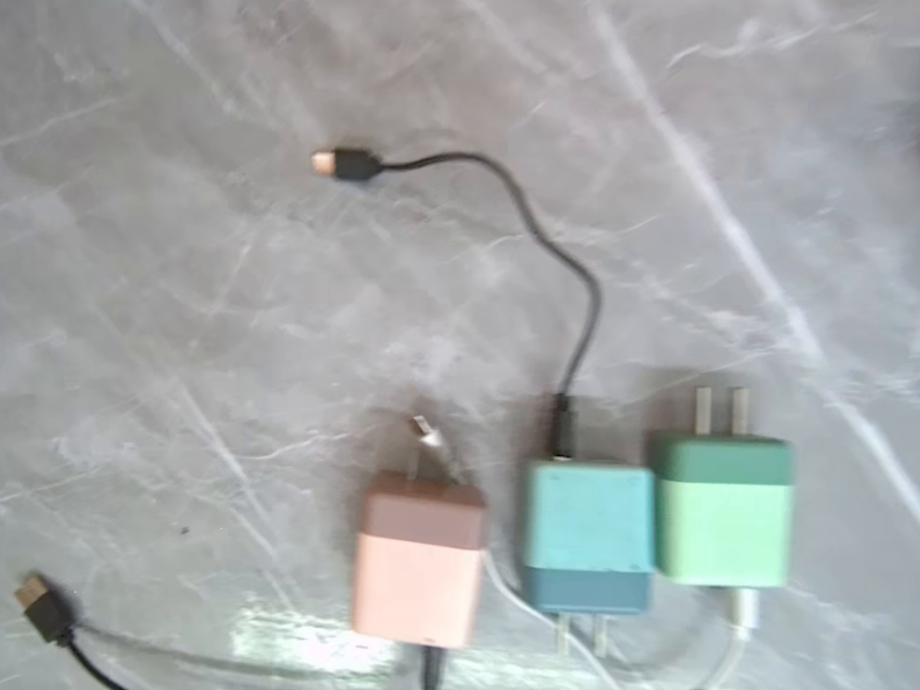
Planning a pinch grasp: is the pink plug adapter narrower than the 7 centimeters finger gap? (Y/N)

Y

